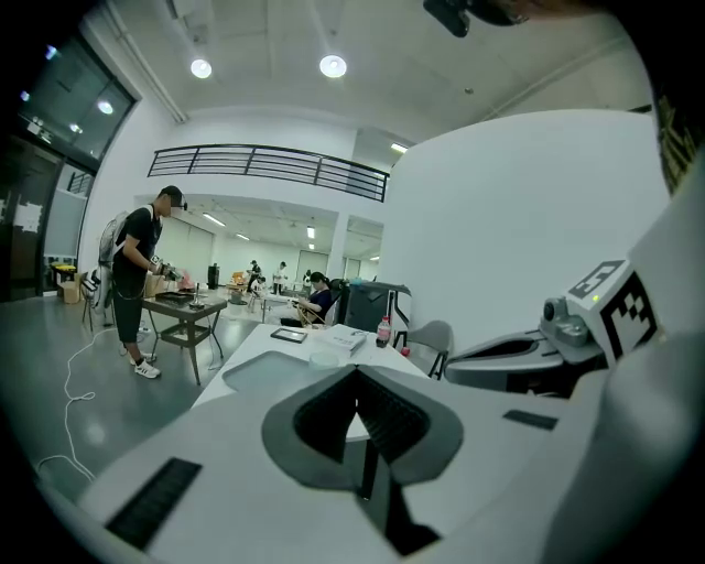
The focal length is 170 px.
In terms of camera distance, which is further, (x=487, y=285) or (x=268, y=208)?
(x=268, y=208)

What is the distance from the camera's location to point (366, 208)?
3.195 m

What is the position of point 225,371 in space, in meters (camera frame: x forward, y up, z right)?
(0.364, -0.247, -0.355)

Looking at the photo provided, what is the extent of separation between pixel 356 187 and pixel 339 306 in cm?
251.0

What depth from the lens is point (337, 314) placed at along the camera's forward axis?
8.439ft

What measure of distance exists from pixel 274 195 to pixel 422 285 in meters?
3.036

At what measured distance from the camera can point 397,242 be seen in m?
2.683

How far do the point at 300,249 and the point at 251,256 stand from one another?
175.1cm

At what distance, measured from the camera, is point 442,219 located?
67.10 inches

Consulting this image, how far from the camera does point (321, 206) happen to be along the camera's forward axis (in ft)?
9.877

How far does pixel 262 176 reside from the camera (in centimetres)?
277.2

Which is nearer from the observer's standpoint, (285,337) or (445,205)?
(285,337)

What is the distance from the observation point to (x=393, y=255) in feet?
9.029

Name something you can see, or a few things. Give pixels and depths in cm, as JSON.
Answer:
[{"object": "cup", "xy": [323, 358], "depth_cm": 41.2}]

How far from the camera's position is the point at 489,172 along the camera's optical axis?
1.090 m

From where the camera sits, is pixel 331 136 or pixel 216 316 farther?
pixel 331 136

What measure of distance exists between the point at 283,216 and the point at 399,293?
3581 mm

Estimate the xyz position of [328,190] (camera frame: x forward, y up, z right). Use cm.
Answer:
(303.8, 185.0, -48.1)
